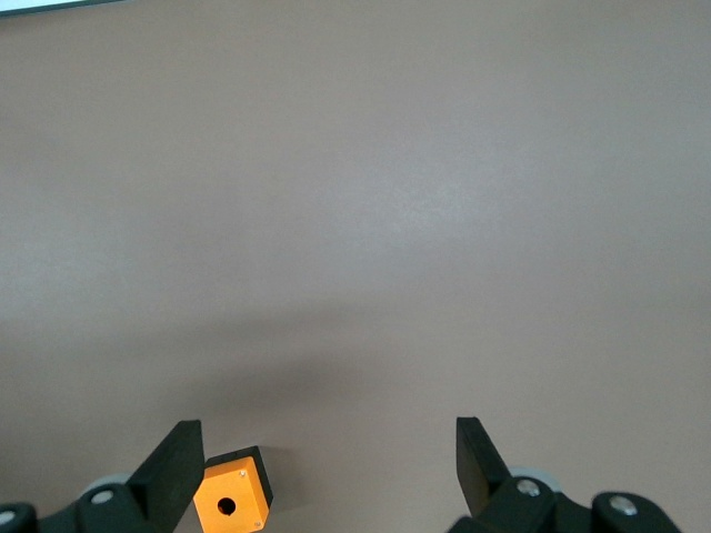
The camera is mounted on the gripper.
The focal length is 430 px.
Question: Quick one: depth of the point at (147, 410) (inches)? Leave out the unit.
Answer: 22.4

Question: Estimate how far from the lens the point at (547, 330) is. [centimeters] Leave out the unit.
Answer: 56.0

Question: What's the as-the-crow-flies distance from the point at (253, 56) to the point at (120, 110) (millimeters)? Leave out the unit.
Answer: 187

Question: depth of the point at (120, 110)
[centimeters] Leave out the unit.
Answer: 55.2

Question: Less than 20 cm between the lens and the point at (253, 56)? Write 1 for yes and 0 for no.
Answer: 0

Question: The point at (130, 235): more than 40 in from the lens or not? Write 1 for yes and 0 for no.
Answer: 0

